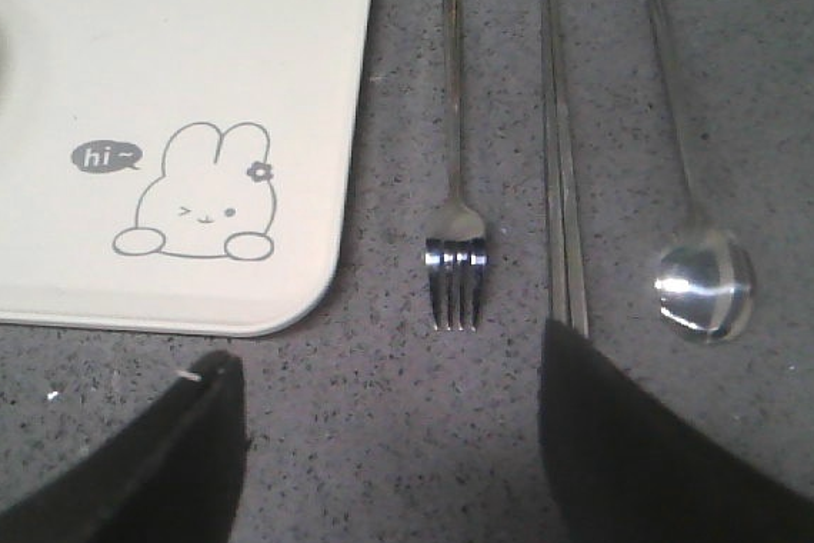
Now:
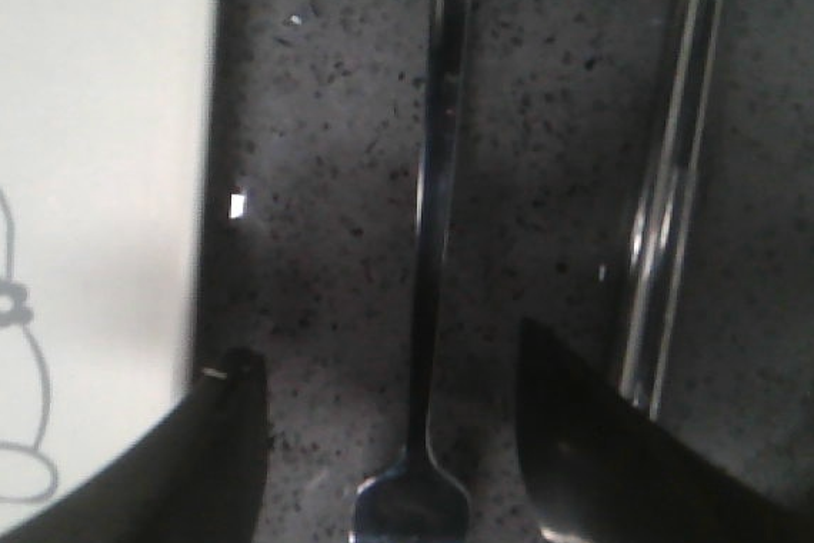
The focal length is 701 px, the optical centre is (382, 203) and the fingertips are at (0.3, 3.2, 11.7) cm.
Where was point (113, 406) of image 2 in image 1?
[306, 212]
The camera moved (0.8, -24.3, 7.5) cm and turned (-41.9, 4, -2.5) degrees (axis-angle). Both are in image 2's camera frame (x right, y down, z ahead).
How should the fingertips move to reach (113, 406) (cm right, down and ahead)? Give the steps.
In image 1: (306, 212)
Lens distortion: small
With the camera's turn undone = (306, 212) rotated by (41.9, -4, 2.5) degrees = (233, -421)
Disparity in y = -421 - 406 = -827 px
Pixels from centre = -421 - 203 = -624 px
Depth = (focal length * move down - pixels from centre * move ahead) / disparity = (701 * (-24.3) - (-624) * 7.5) / (-827) = (-17034.3 - (-4680)) / (-827) = -12354.3 / (-827) = 14.9 cm
Right of the camera = (x - centre x) * depth / focal length = (113 - 382) * 14.9 / 701 = -5.7 cm
Down from the camera = (y - centre y) * depth / focal length = (406 - 203) * 14.9 / 701 = 4.3 cm
From the fingertips = (right, down, depth) - fingertips = (-5.7, 4.3, 14.9) - (0.3, 3.2, 11.7) = (-6.0, 1.1, 3.2) cm
If I closed now, would that point be between the fingertips? no
